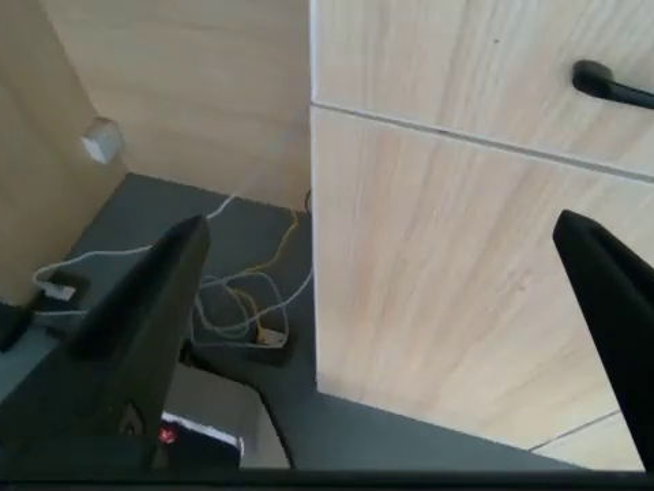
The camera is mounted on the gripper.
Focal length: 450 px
[request] Camera distance of point column 526, row 349?
[A] 61.8 cm
[B] 245.2 cm
[C] 123.1 cm
[reply] [A] 61.8 cm
[request] I need to know if point column 499, row 98 is closer than 13 cm to the camera.
[A] No
[B] Yes
[reply] [A] No
[request] What's the depth of point column 64, row 145 in this frame?
[A] 80.0 cm
[B] 113.3 cm
[reply] [B] 113.3 cm
